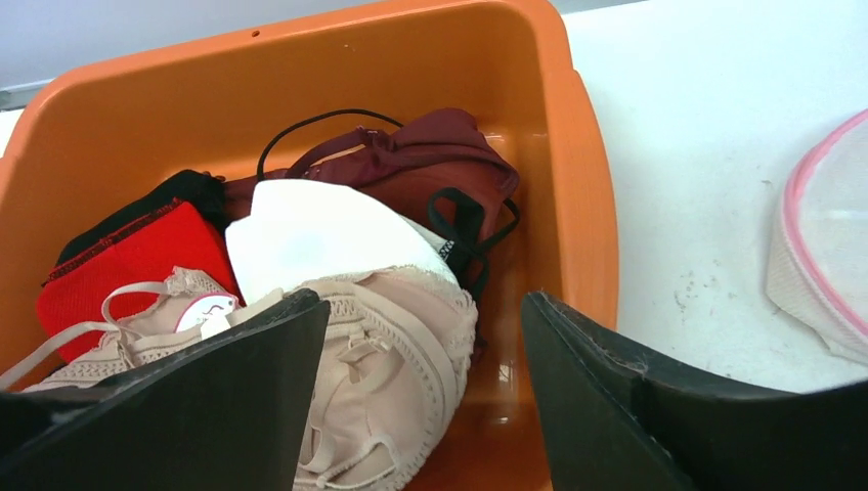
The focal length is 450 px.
Q: How far across, left or right, is the white elastic strap at column 71, row 332 from the jaws?
A: 22.1 cm left
Q: In the left-right direction, how far is the laundry bag at column 818, row 256 from the fingers?
A: 21.0 cm right
Q: how far is the laundry bag at column 818, row 256 in front of gripper along the direction its pointing
A: 6.3 cm
Q: The white elastic strap at column 71, row 332: how far in front of the fingers, along the direction the hand points?
A: 5.2 cm
